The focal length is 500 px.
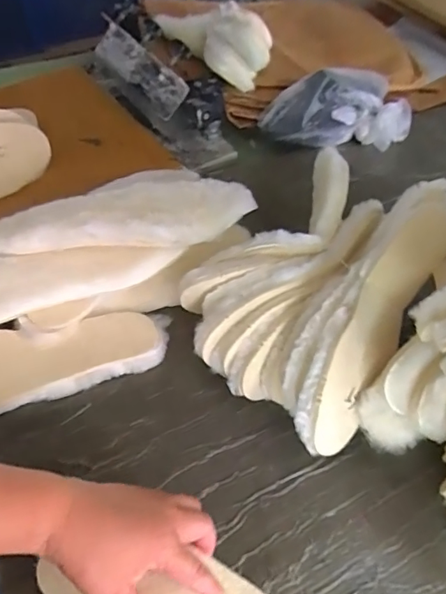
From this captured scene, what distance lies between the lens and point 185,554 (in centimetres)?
37.3

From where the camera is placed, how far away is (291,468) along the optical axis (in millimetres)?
511

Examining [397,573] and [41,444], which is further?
[41,444]

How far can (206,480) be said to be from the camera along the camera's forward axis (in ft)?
1.636

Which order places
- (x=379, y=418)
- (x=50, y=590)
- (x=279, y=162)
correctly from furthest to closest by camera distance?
1. (x=279, y=162)
2. (x=379, y=418)
3. (x=50, y=590)

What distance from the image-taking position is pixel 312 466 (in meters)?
0.513

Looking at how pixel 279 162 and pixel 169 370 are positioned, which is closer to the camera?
pixel 169 370

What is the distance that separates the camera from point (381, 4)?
111.0 centimetres

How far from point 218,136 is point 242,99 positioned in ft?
0.225

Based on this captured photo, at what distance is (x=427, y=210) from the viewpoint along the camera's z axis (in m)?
0.510

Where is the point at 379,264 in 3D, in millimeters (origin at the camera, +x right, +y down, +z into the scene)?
(164, -34, 514)

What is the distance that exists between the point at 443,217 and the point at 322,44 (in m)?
0.637

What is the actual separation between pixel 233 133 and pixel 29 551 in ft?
2.479

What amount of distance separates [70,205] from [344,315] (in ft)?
1.091

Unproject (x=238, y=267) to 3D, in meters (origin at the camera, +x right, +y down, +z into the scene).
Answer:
(0.017, -0.032, 0.552)

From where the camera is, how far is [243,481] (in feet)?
1.646

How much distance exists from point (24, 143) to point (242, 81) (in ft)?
1.076

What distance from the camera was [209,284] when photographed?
0.547m

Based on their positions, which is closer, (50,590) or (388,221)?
(50,590)

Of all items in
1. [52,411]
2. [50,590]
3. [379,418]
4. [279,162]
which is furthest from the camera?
[279,162]

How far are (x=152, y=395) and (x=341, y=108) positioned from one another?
21.29 inches

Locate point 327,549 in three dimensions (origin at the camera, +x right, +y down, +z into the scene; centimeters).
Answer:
(10.1, 24.6, 46.2)

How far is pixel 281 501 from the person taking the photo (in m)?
0.491
